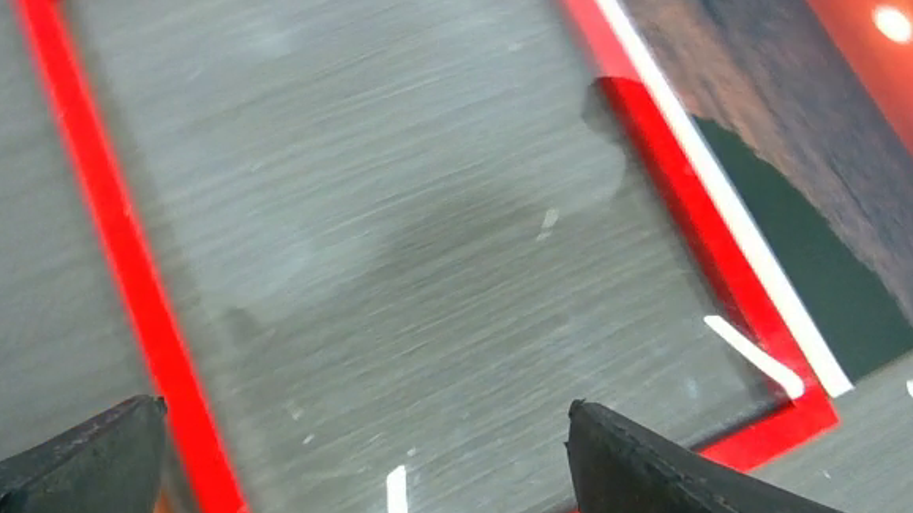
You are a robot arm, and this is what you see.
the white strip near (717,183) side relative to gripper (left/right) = Right.
